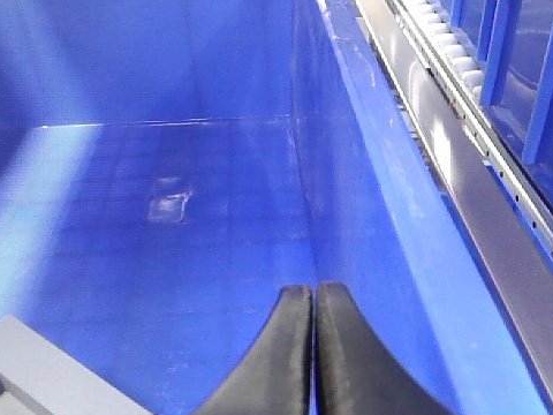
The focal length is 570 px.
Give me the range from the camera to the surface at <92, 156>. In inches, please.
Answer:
19.8 in
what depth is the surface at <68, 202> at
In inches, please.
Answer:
17.8 in
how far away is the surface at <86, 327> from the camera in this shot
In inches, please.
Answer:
13.9 in
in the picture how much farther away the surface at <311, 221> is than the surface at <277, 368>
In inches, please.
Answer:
12.2 in
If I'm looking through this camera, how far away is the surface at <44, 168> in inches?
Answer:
19.3 in
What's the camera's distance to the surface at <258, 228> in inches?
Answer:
16.5 in
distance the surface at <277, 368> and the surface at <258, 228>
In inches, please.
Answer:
13.2 in
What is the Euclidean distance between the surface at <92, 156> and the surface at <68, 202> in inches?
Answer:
2.5 in
